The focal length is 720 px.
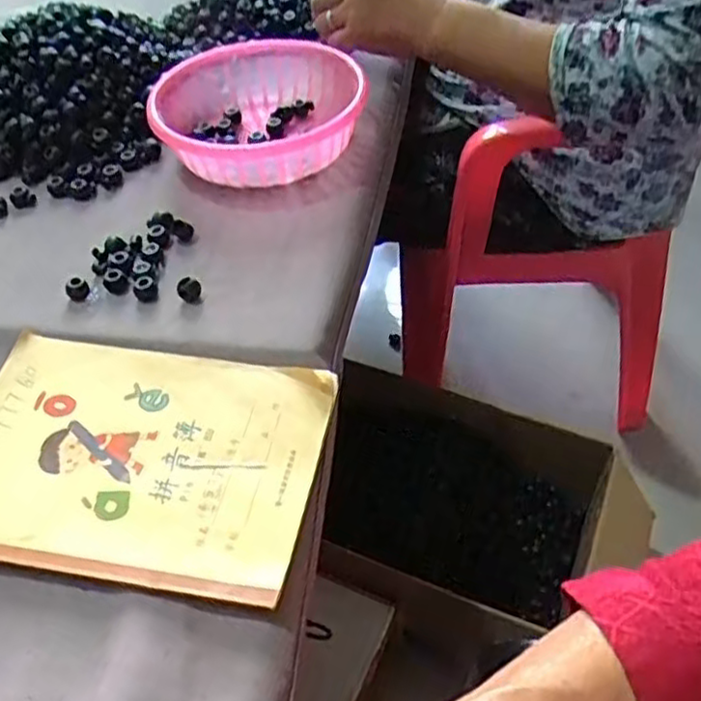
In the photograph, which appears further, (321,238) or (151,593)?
(321,238)

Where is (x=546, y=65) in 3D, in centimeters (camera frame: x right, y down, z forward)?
(15.3, -22.2, 56.2)

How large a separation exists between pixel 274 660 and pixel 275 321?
0.205m

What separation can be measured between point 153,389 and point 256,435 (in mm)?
75

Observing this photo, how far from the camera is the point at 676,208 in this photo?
2.558 ft

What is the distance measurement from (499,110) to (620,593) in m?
0.505

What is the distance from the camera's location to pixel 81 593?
1.194ft

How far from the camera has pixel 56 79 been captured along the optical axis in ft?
2.010

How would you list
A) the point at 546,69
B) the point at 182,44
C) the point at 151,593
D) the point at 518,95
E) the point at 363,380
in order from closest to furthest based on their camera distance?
the point at 151,593 → the point at 546,69 → the point at 518,95 → the point at 182,44 → the point at 363,380

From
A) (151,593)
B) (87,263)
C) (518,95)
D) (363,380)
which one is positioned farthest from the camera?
(363,380)

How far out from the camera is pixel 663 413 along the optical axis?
135.4 cm

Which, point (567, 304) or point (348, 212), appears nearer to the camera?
point (348, 212)

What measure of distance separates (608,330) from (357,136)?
52.2 centimetres

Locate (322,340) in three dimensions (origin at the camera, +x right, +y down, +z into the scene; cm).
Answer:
(-1.7, -0.6, 45.4)

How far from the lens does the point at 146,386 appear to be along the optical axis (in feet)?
1.445

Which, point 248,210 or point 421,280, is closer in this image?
point 248,210

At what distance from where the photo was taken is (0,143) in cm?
59.9

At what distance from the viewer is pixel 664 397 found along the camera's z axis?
1.311m

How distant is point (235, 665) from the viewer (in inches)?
13.32

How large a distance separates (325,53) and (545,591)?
624 millimetres

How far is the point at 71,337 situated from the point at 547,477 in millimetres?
608

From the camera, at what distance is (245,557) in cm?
36.3

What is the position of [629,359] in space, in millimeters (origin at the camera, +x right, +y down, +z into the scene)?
(415, 14, 1078)
